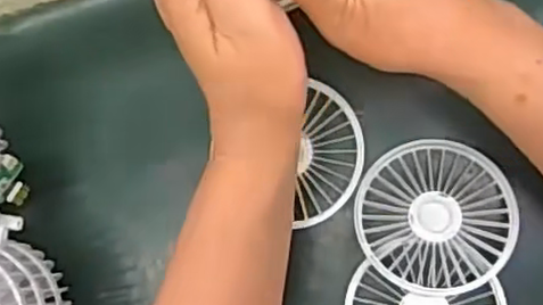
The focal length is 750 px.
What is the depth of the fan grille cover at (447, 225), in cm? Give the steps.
Edges: (354, 216), (519, 216)
Real size ≈ 9.4 cm
Apparent size = 519 - 354 = 165 px
Distance from the camera = focal length * real size / apparent size = 750 * 9.4 / 165 = 42.7 cm
